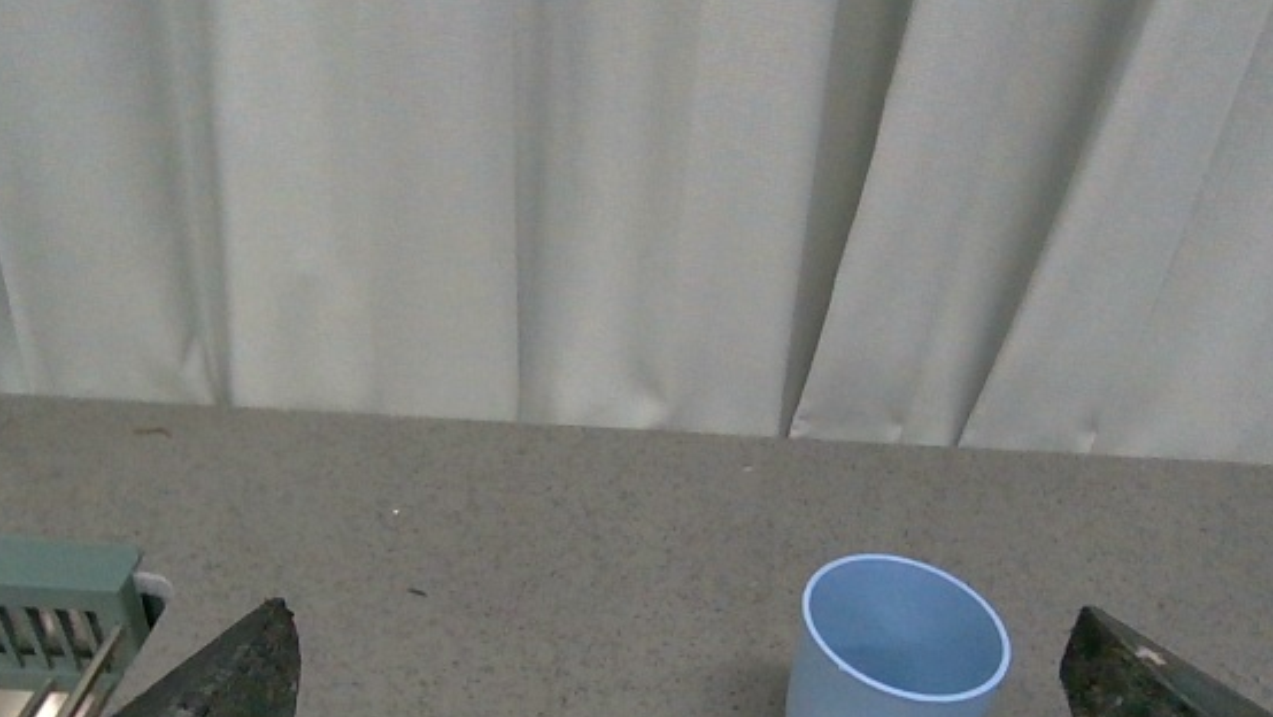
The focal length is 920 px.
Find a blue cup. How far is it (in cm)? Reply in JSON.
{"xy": [853, 681], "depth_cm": 33.2}
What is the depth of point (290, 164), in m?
0.565
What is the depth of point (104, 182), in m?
0.576
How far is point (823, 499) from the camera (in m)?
0.605
